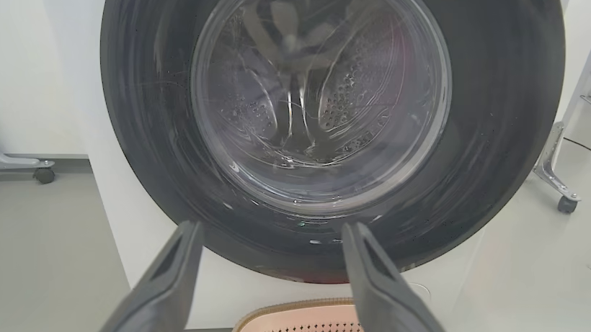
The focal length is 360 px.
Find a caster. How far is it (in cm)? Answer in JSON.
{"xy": [566, 204], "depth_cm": 103.1}
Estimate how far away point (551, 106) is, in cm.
33.1
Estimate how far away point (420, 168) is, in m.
0.43
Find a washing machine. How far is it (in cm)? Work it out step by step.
Position in the image: (313, 62)
Endpoints: (80, 124), (551, 124)
Apparent size = 551 - 80 = 471 px
Physical size: about 52.0 cm
Distance = focal length * physical size / apparent size = 360 * 52.0 / 471 = 39.7 cm
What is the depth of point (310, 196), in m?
0.50
